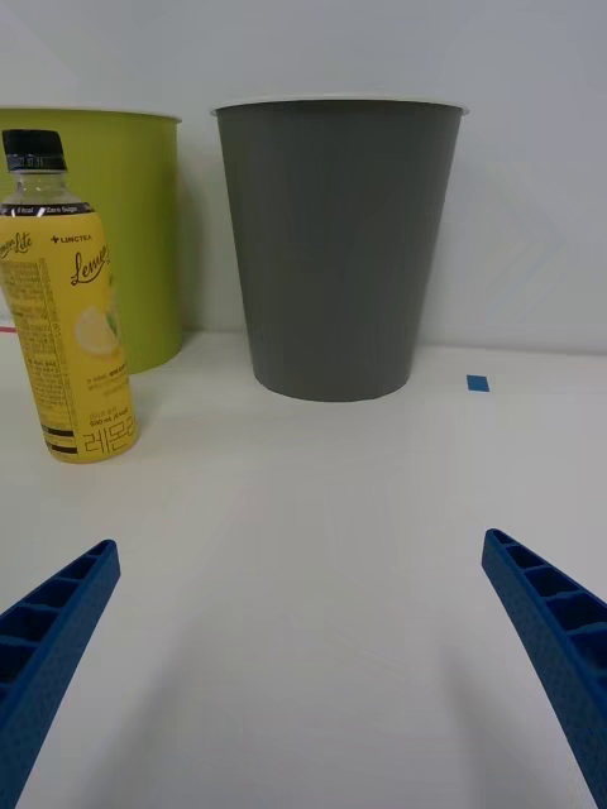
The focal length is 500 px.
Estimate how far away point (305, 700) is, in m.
0.20
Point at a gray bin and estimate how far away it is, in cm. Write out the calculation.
Location: (333, 240)
Endpoints: (340, 99), (340, 401)
Size in the image = 401 - 99 = 302 px
Real size ≈ 23.2 cm
Distance = focal length * real size / size in the image = 500 * 23.2 / 302 = 38.4 cm
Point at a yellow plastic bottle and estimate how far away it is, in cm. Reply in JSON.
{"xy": [68, 311], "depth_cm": 29.8}
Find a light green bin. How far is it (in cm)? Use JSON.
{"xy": [130, 228], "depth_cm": 43.8}
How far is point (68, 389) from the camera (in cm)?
32.0
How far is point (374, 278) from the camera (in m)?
0.40
